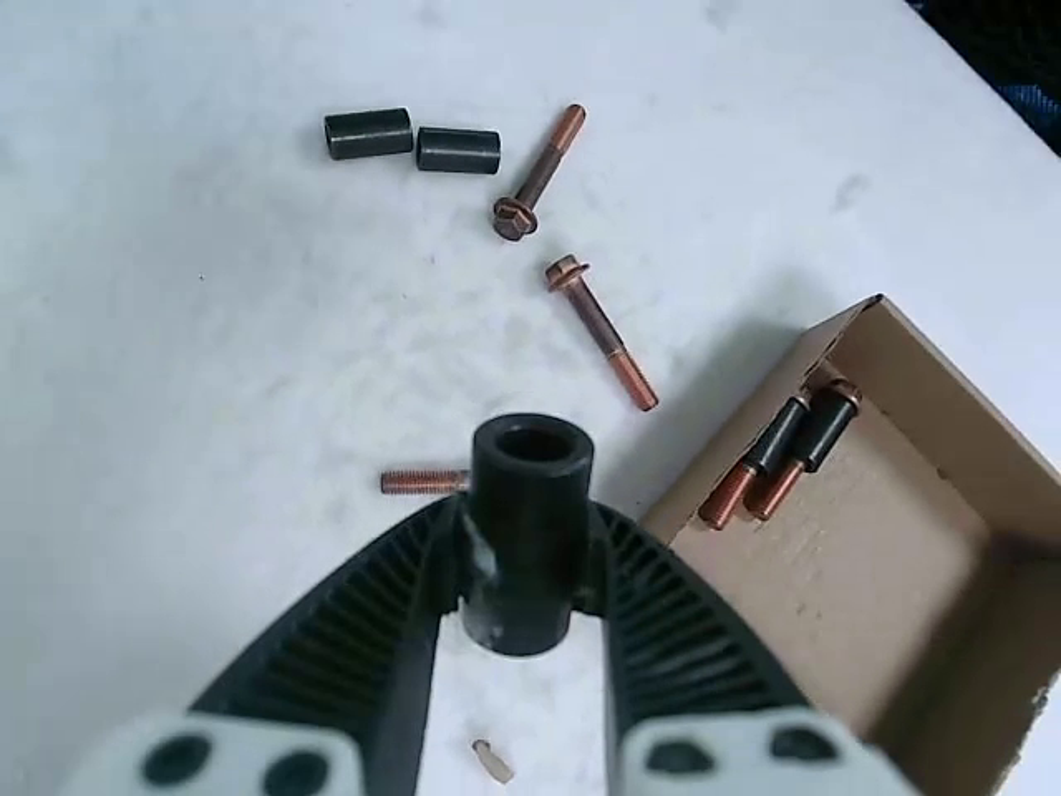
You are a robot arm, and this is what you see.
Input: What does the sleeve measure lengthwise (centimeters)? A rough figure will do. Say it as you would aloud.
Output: four centimetres
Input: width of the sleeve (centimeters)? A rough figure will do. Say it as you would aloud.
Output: two centimetres
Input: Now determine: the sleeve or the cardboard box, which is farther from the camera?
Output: the cardboard box
